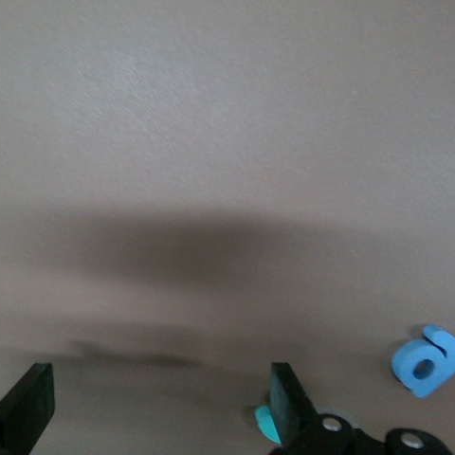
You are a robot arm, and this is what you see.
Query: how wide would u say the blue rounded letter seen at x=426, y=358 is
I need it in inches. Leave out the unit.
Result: 1.3
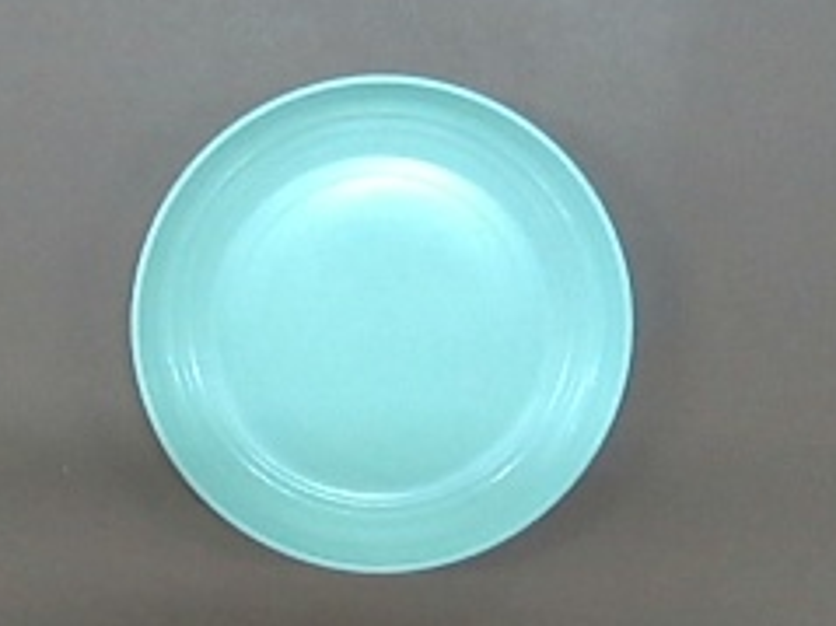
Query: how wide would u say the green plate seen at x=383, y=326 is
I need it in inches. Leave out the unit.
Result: 7.8
